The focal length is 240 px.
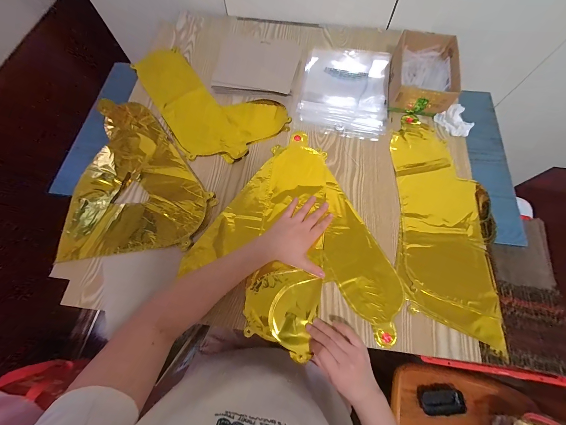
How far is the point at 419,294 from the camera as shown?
42.0 centimetres

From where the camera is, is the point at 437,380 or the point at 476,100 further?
the point at 437,380

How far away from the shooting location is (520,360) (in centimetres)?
58.5

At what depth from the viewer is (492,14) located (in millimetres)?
700

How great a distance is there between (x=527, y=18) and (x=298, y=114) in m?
0.722

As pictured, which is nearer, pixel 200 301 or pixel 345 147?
pixel 200 301

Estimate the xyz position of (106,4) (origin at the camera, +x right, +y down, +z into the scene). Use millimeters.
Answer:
(-621, -731, 839)

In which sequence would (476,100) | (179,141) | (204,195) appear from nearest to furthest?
1. (204,195)
2. (179,141)
3. (476,100)

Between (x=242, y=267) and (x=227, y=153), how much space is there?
27.0 cm

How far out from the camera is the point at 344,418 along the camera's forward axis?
443mm

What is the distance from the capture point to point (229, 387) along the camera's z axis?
1.085ft

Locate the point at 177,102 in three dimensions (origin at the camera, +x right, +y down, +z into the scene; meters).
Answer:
(-0.258, -0.268, 0.582)

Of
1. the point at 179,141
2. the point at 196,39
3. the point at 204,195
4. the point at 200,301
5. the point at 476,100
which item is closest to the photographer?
the point at 200,301

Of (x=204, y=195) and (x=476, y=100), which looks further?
(x=476, y=100)

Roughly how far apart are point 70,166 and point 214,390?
586 mm

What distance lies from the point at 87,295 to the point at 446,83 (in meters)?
0.852

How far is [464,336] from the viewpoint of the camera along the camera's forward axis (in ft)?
1.306

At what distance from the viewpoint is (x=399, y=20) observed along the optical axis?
25.76 inches

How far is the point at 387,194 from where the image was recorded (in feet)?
1.609

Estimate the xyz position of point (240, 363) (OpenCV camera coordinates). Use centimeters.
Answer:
(-7.4, 26.3, 41.5)

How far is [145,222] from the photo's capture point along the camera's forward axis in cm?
47.1

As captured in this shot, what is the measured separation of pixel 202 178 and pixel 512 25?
973mm

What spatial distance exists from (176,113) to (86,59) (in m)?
0.639
